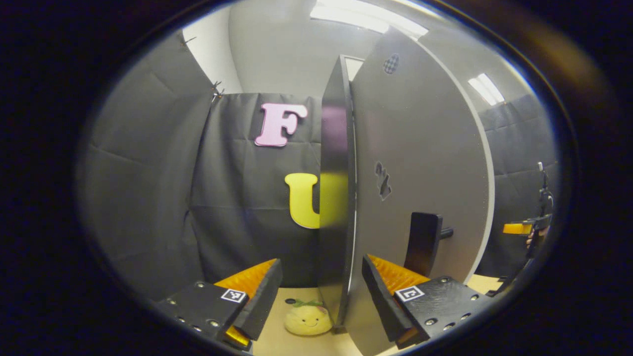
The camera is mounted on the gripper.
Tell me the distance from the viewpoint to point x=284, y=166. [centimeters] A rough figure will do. about 85 cm
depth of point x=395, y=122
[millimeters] about 220 mm
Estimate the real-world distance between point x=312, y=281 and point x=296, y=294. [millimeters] about 138 mm
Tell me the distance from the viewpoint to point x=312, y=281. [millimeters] about 757 mm
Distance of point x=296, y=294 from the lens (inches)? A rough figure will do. about 27 in
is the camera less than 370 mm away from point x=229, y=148 no
